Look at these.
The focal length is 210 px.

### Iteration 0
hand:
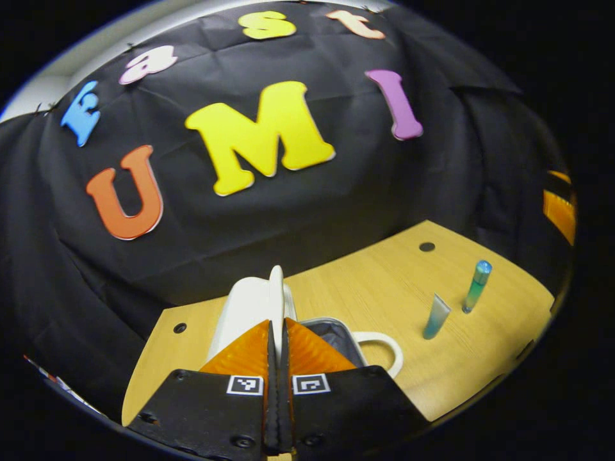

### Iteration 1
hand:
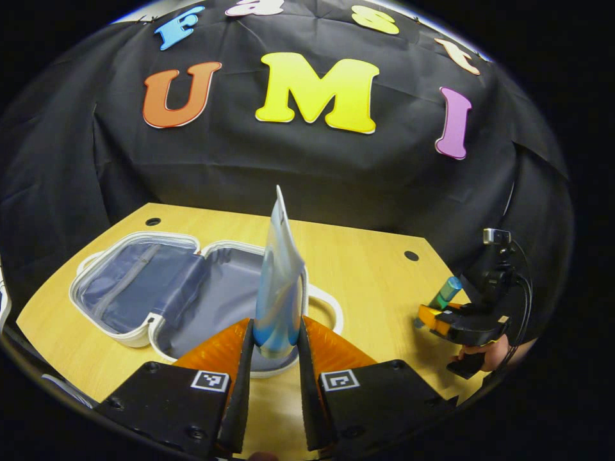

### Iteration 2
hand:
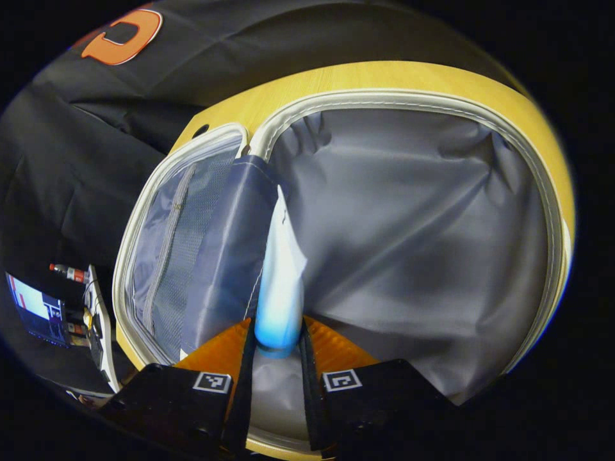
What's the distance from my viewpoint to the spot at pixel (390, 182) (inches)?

6.0

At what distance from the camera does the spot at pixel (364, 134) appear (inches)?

6.2

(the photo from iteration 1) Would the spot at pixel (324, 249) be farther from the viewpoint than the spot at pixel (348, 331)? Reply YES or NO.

YES.

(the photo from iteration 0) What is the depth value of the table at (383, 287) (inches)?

18.7

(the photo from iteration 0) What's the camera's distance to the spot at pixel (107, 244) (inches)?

17.4

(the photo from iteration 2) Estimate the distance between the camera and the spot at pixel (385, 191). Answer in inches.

6.0

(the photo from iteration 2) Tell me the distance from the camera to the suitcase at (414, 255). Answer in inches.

5.1

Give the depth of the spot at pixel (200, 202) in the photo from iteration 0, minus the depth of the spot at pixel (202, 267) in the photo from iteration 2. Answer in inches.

14.9

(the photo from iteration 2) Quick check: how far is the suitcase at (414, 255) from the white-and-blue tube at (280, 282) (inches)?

3.7

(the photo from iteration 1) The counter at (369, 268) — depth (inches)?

19.4

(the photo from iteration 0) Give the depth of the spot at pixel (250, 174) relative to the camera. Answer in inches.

19.2

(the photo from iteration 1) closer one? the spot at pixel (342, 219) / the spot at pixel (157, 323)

spot at pixel (157, 323)

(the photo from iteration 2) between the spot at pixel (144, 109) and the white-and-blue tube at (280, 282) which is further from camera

spot at pixel (144, 109)

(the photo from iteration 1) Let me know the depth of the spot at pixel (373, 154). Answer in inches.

21.0

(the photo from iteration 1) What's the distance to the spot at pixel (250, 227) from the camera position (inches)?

23.0

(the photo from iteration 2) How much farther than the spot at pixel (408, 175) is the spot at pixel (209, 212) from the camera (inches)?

0.9

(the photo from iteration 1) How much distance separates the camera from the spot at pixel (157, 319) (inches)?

7.7

